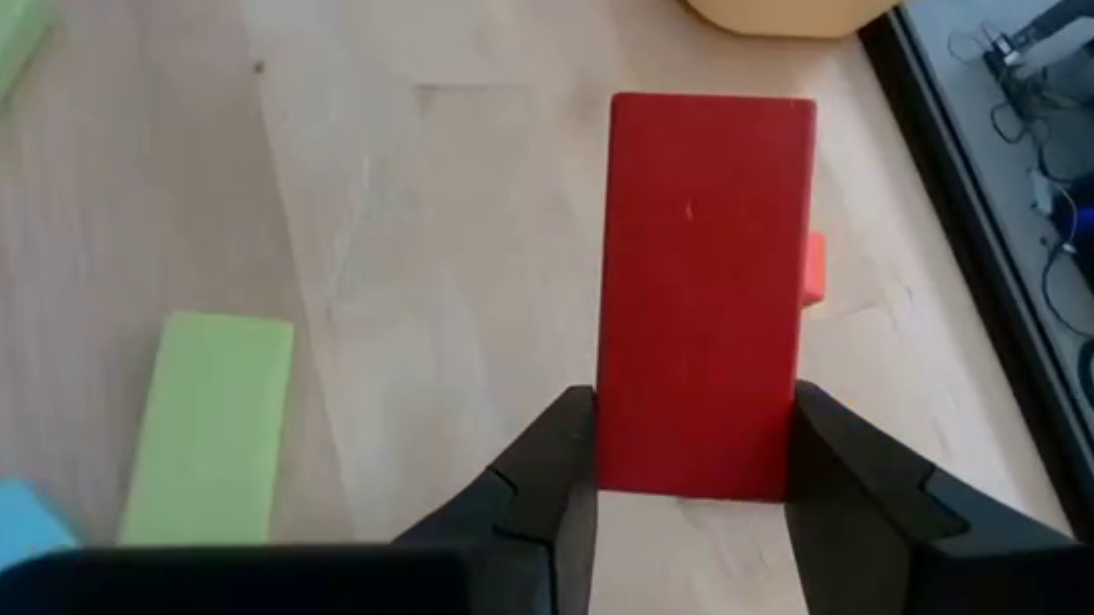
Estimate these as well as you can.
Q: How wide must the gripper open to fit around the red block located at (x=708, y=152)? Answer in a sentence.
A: To grasp the red block located at (x=708, y=152), the gripper must open about 2.9 cm.
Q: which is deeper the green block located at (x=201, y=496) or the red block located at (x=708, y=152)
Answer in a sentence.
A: Depth comparison of the green block located at (x=201, y=496) and the red block located at (x=708, y=152): the farther is the green block.
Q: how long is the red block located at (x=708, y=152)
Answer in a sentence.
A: Along its longest axis, the red block located at (x=708, y=152) measures 6.0 cm.
